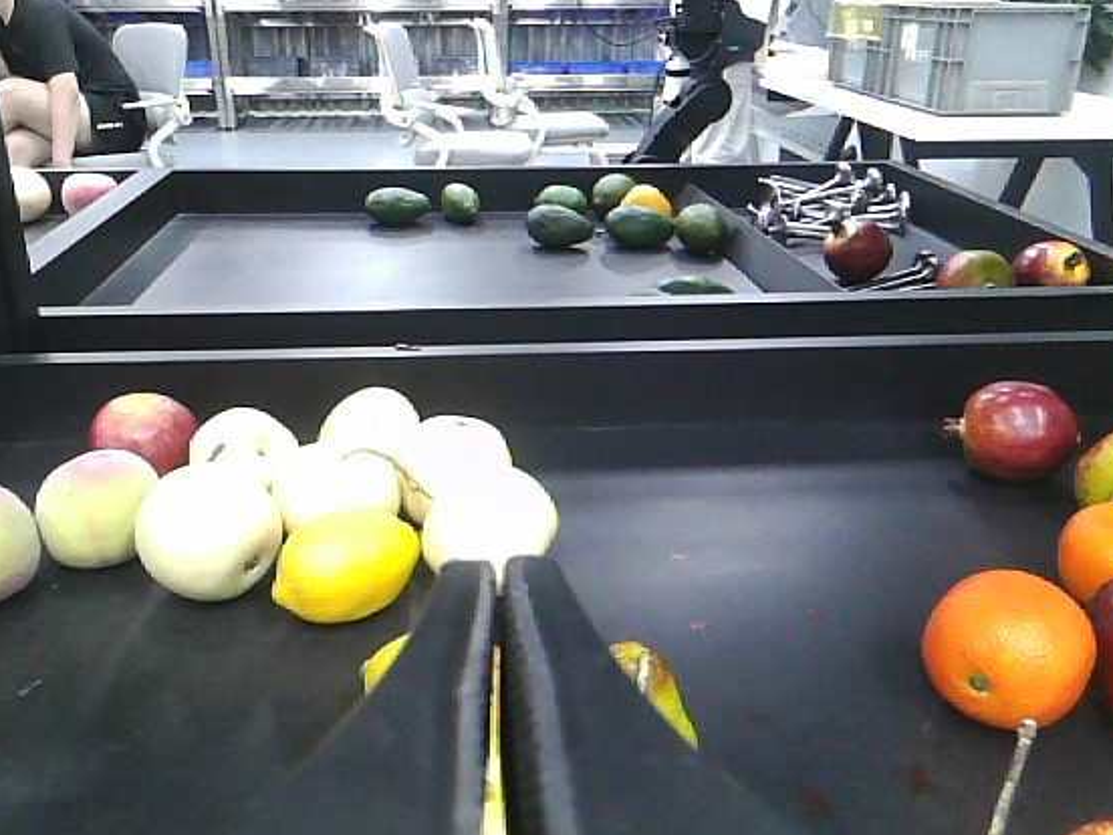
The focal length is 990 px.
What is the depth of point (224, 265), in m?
1.308
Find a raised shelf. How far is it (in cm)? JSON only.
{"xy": [255, 263], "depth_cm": 131.8}
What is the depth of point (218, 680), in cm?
55.3
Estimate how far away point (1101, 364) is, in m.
0.849
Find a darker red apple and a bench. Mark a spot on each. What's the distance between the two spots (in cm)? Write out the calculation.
Darker red apple: pixel (1015, 426), depth ~ 72.8 cm
Bench: pixel (801, 557), depth ~ 66.3 cm
Difference across the image ~ 19.4 cm
Depth difference = 72.8 - 66.3 = 6.5 cm
Total distance = sqrt(difference across the image**2 + depth difference**2) = sqrt(19.4**2 + 6.5**2) = 20.5 cm
